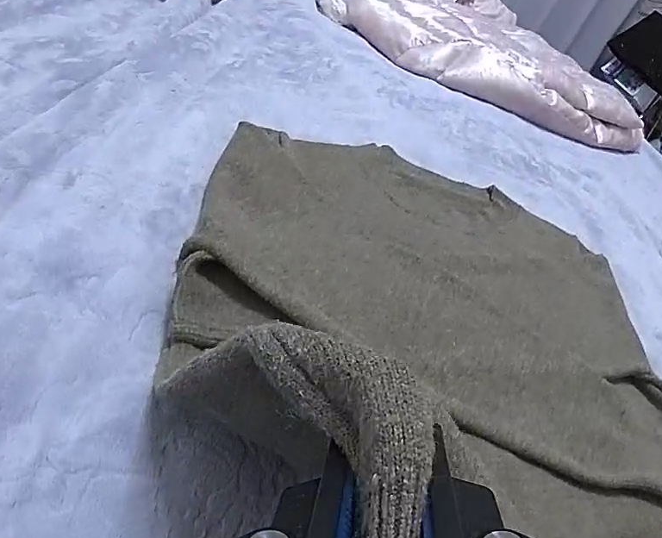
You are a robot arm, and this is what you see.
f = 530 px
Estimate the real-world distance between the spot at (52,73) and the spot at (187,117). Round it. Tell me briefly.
Around 0.15 meters, point to point.
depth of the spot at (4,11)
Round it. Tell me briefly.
Somewhere near 0.48 meters.
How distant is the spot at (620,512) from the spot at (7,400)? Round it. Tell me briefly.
About 0.35 meters.
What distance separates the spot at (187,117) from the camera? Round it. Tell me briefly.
0.44 meters from the camera.
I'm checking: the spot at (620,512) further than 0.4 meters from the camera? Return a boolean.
false
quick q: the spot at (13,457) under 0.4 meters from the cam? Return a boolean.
true
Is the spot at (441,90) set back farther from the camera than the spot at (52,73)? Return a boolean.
true
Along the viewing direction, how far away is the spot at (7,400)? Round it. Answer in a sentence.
I'd estimate 0.21 meters.
